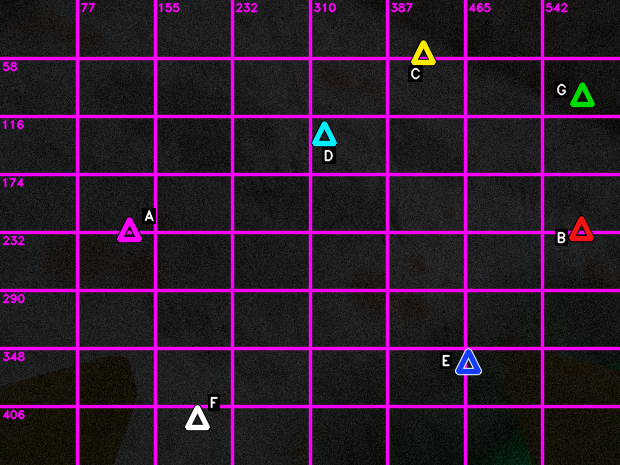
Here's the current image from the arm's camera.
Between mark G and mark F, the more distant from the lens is mark G.
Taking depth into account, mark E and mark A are 290 mm apart.
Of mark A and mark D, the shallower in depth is mark A.
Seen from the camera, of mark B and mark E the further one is mark B.
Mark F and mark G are 644 mm apart.
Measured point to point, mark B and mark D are 333 mm apart.
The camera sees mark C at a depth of 488 mm.
